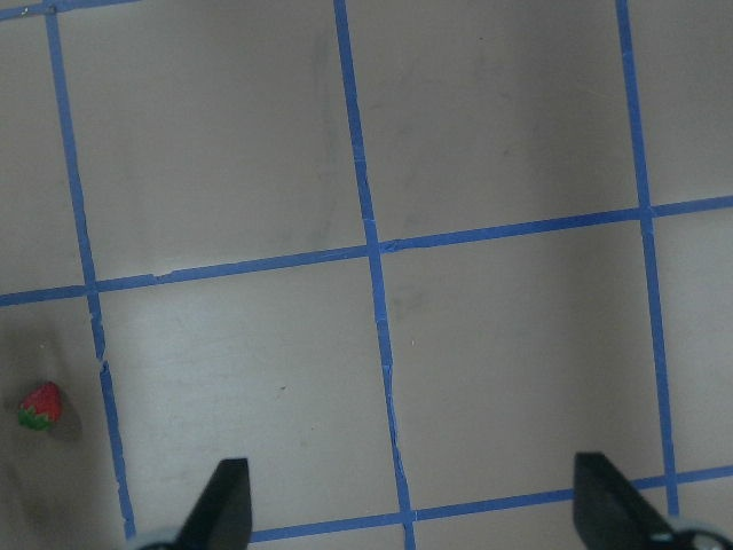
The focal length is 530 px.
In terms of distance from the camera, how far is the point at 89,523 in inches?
18.37

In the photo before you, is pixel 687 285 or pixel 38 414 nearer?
pixel 38 414

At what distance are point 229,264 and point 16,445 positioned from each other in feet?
0.805

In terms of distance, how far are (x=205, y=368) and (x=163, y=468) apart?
96 millimetres

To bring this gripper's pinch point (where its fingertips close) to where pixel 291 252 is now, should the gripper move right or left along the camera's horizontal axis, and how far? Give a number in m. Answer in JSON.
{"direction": "left", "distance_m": 0.078}

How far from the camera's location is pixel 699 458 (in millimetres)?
471

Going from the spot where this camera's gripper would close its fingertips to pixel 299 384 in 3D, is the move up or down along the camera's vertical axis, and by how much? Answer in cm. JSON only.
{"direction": "down", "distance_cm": 3.6}

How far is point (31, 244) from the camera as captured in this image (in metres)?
0.451

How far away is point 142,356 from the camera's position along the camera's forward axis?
0.459m

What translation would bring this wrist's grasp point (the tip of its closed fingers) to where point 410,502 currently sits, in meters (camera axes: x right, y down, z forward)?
(0.025, 0.142, 0.310)

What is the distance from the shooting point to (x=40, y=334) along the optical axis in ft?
1.495

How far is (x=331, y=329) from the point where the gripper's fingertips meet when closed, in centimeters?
30.3

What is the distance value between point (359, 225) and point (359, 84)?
0.387ft

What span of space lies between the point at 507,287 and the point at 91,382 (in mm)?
369

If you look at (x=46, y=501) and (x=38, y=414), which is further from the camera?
(x=46, y=501)

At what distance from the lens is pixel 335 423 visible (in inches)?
18.32

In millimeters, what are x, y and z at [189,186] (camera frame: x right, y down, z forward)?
(-151, -77, 451)

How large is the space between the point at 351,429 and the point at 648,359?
26.8 centimetres

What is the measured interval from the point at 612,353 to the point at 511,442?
0.387 feet

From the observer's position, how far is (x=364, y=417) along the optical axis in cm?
46.5

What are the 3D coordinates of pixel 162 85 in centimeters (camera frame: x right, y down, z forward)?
(-17.3, -16.0, 44.5)

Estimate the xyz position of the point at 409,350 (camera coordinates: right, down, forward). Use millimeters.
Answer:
(36, 64, 462)

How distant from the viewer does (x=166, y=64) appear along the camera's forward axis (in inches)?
17.49

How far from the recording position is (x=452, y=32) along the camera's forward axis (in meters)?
0.446
